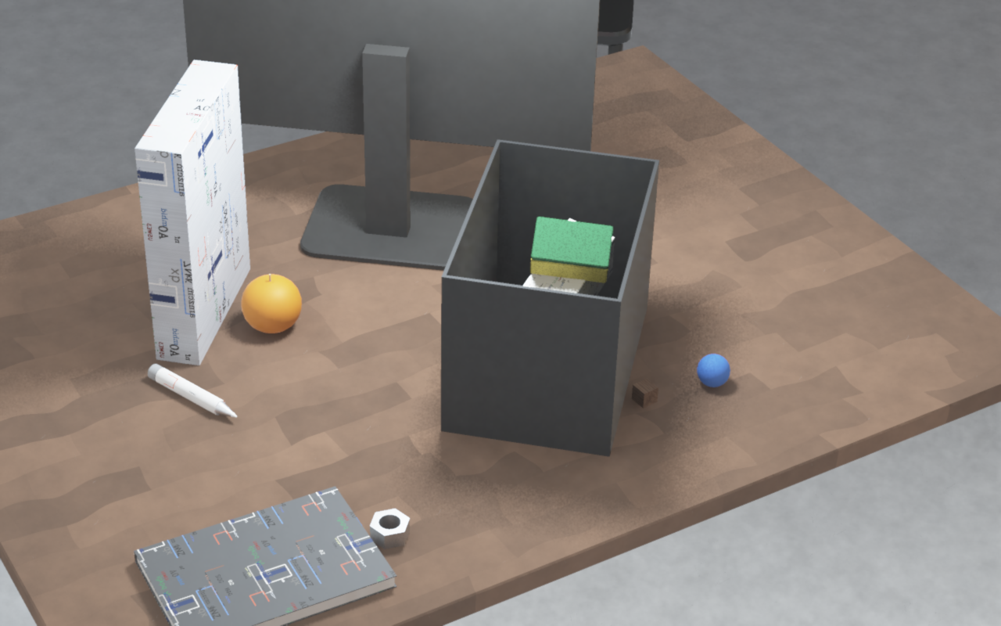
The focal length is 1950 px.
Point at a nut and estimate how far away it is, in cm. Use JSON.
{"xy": [389, 522], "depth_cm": 213.7}
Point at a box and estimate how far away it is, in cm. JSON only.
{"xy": [194, 210], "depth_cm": 226.6}
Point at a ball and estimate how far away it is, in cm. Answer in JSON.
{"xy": [713, 370], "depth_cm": 233.2}
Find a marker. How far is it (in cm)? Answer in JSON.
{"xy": [189, 390], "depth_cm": 230.3}
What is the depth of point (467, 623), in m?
3.138
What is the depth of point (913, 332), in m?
2.456
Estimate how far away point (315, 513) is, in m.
2.135
